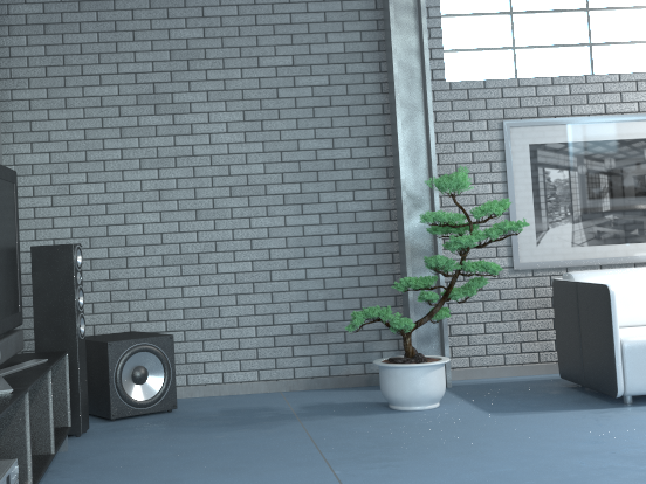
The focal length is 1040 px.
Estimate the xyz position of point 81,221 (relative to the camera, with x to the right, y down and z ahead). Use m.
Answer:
(-1.59, -0.13, 6.75)

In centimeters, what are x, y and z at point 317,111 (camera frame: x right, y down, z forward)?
(-4, -88, 696)

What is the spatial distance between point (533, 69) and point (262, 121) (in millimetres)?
1973

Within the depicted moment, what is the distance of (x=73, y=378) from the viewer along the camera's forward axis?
5.60 metres

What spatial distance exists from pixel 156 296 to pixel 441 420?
2157mm

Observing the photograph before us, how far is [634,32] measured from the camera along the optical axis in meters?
7.46

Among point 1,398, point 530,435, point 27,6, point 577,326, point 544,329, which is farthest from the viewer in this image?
point 544,329

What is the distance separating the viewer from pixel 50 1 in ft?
22.0

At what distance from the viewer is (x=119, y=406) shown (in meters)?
6.06

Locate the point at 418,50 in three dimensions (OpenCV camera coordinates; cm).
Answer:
(63, -126, 683)

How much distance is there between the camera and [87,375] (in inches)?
247

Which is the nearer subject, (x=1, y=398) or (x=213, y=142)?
(x=1, y=398)

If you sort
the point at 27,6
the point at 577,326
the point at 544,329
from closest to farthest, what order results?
the point at 577,326 → the point at 27,6 → the point at 544,329

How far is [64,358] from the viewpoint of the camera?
529 centimetres

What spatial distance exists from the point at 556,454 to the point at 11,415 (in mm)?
2358

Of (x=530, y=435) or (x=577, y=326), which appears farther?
(x=577, y=326)

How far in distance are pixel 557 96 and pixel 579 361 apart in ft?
6.32

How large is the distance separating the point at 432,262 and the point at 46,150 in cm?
268

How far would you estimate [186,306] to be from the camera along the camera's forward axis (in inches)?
269

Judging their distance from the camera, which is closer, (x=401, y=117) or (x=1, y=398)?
(x=1, y=398)

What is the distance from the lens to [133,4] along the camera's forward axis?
6792mm

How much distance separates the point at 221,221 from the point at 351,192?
35.2 inches

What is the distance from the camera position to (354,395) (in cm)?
662
